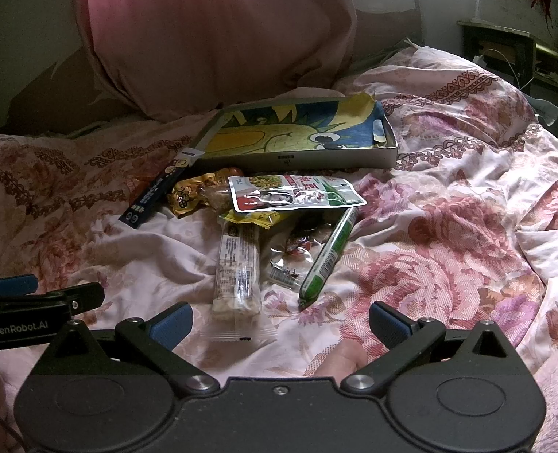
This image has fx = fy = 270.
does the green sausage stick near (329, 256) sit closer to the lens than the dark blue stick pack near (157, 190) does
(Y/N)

Y

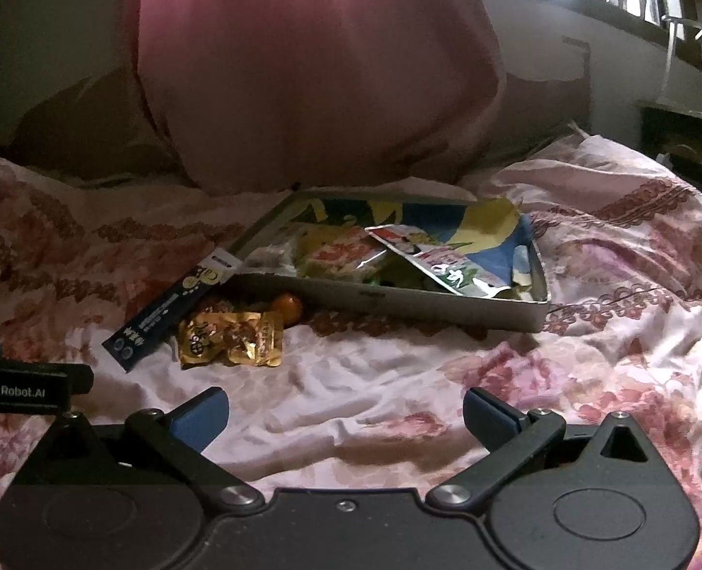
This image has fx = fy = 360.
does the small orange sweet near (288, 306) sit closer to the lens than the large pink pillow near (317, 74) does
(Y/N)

Y

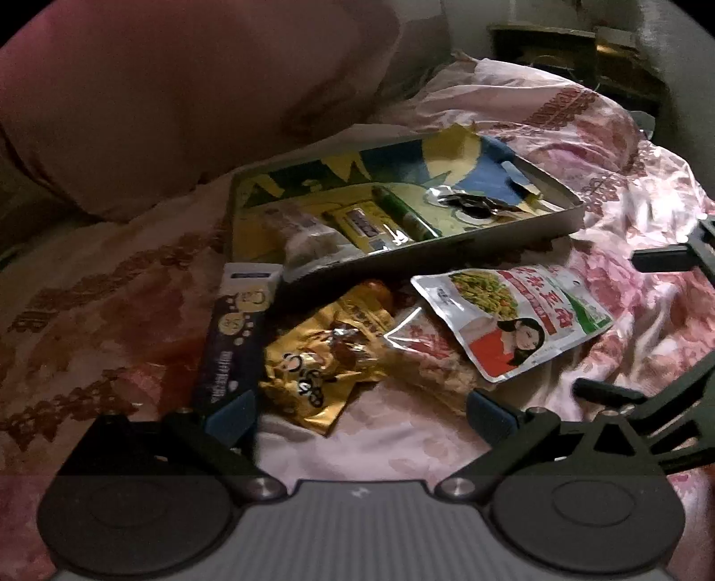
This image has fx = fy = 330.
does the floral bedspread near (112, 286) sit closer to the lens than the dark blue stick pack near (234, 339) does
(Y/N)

N

